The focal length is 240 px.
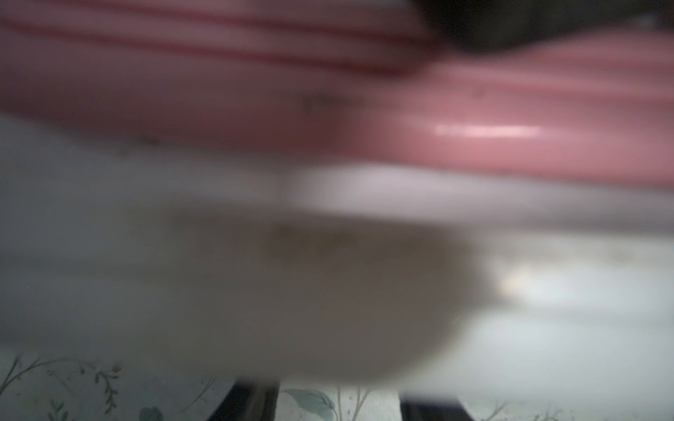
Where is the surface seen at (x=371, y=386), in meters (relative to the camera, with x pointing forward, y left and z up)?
(0.072, -0.010, -0.050)

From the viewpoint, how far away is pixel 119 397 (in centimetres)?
13.4

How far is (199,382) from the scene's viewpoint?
5.30 inches

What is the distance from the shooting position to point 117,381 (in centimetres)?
13.5

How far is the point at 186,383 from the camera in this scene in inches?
5.30

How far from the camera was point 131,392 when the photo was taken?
0.439ft

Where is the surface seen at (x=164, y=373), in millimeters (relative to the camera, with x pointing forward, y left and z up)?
(135, 99, -87)

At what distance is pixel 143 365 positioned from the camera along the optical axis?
135 millimetres

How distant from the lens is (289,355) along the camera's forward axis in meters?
0.078

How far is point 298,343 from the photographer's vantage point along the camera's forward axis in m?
0.076

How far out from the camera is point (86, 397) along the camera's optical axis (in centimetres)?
13.3
